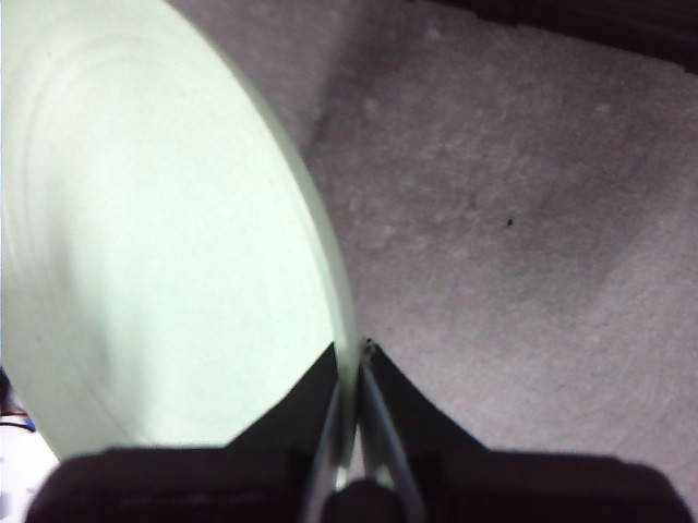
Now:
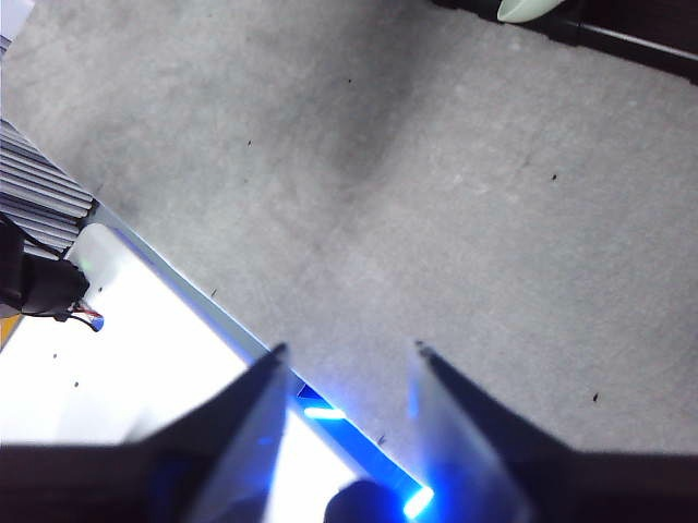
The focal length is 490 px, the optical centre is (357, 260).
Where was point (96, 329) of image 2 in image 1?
[30, 429]
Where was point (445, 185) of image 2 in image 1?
[374, 241]
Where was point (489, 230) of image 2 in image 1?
[437, 298]
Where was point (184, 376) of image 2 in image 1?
hidden
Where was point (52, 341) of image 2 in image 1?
out of view
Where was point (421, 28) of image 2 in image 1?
[306, 17]
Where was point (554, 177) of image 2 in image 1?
[509, 222]
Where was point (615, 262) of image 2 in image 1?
[600, 334]
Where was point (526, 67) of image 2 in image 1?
[452, 63]
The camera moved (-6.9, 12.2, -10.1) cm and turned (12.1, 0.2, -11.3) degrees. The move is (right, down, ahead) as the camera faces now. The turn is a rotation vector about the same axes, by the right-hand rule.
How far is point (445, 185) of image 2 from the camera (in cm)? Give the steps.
Same point in image 1: (374, 241)
Lens distortion: small
With the camera's turn undone = (374, 241) rotated by (-12.1, -0.2, 11.3) degrees = (366, 348)
Disparity in y = 348 - 185 = 163 px
Pixels from centre = 348 - 260 = 88 px
Depth = (focal length * move down - pixels from centre * move ahead) / disparity = (490 * 12.2 - 88 * (-10.1)) / 163 = (5978 - (-888.8)) / 163 = 6866.8 / 163 = 42.1 cm
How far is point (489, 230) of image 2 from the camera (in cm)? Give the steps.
Same point in image 1: (437, 298)
Lens distortion: small
With the camera's turn undone = (437, 298) rotated by (-12.1, -0.2, 11.3) degrees = (419, 420)
Disparity in y = 420 - 230 = 190 px
Pixels from centre = 420 - 260 = 160 px
Depth = (focal length * move down - pixels from centre * move ahead) / disparity = (490 * 12.2 - 160 * (-10.1)) / 190 = (5978 - (-1616)) / 190 = 7594 / 190 = 40.0 cm
